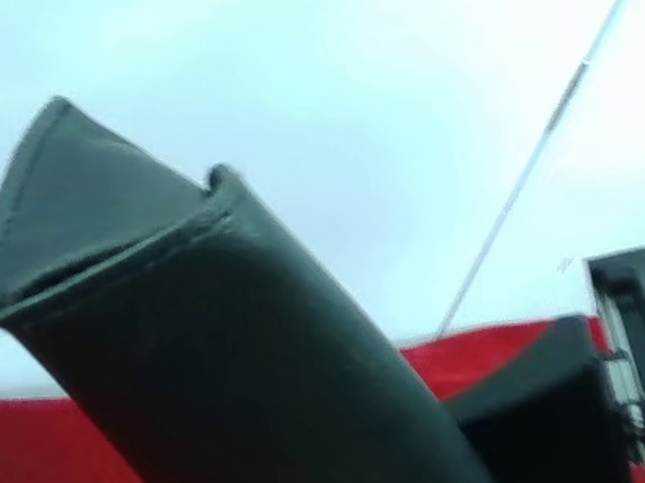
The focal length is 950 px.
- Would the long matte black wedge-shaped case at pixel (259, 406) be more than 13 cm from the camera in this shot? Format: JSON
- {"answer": true}
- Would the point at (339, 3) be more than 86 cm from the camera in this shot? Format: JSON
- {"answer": false}
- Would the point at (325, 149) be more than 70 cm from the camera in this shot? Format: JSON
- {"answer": false}
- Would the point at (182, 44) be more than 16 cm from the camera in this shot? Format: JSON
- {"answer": true}
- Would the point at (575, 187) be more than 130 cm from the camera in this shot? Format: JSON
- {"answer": false}
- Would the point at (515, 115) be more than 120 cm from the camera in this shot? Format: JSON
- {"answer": false}
